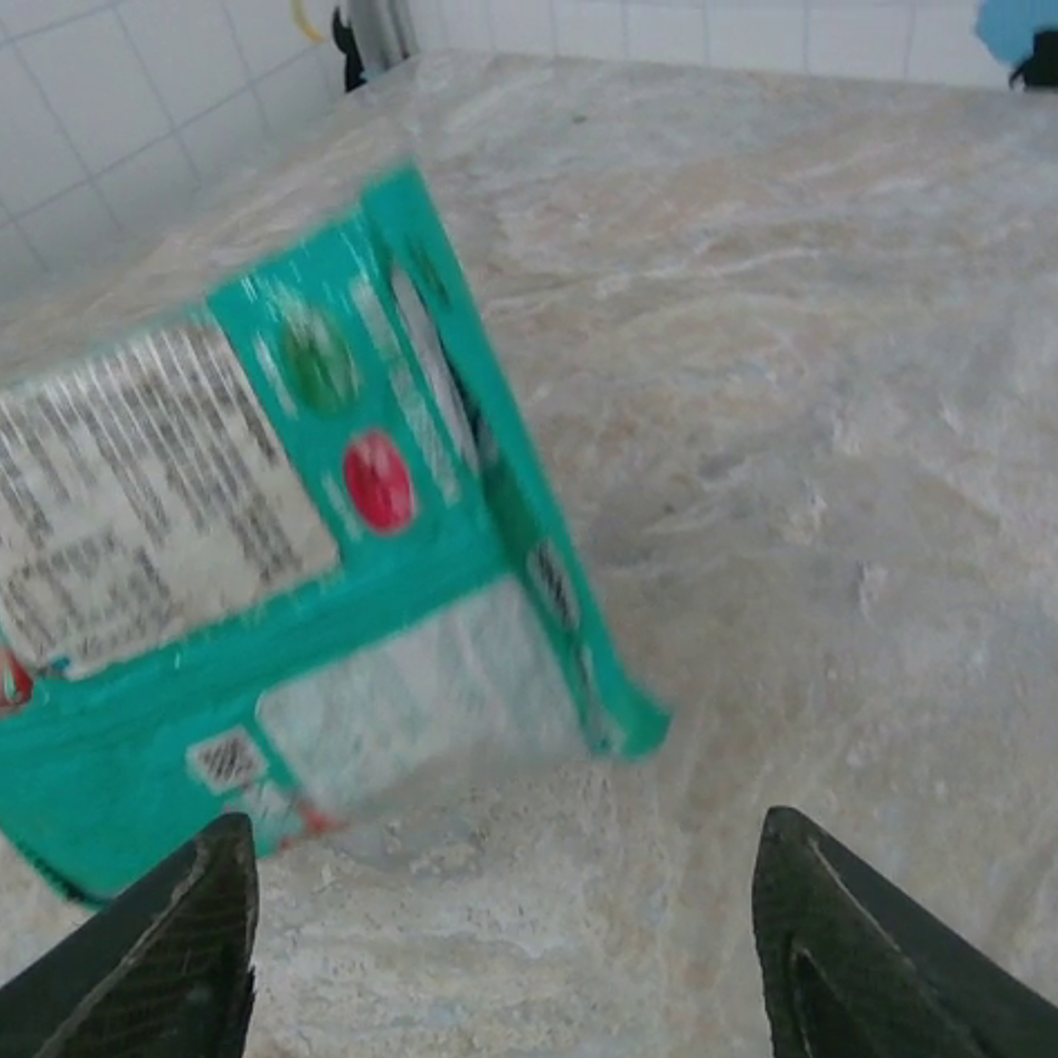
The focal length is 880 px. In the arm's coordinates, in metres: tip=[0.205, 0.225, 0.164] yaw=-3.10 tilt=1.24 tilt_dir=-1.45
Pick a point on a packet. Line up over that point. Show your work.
Packet: pixel (282, 562)
Spot straight below the gripper: below the picture
Offset right in the picture ≈ -0.041 m
Offset up in the picture ≈ 0.062 m
Picture right, in the arm's axes = (cos(yaw), sin(yaw)) = (cos(-3.10), sin(-3.10)) = (-0.999, -0.042)
Picture up, in the arm's axes = (-sin(yaw), cos(yaw)) = (0.042, -0.999)
Move = offset right × picture right + offset up × picture up = -0.041 × (-0.999, -0.042) + 0.062 × (0.042, -0.999) = (0.044, -0.060) m
Target = tip + move = (0.205, 0.225) + (0.044, -0.060) = (0.249, 0.165) m
Distance to move = √(0.044² + (-0.060)²) = 0.074 m
Lined up already (within 0.02 m)? 0.074 ≥ 0.02, so no
